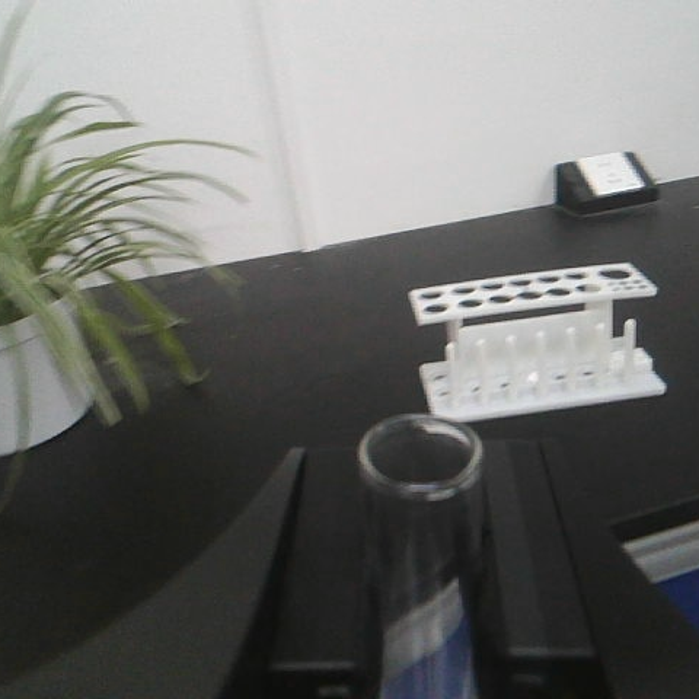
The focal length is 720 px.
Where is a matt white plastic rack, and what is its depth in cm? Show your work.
Position in the image: (554, 360)
Edges: (530, 272), (548, 409)
Apparent size = √((548 - 530)² + (409 - 272)²) = 138 px
Real size ≈ 13.7 cm
Depth = focal length × real size / apparent size = 720 × 13.7 / 138 = 71.5 cm
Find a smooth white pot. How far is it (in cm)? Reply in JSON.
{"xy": [58, 404], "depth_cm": 68.5}
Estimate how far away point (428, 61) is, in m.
1.09
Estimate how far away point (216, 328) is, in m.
0.89
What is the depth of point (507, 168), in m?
1.20
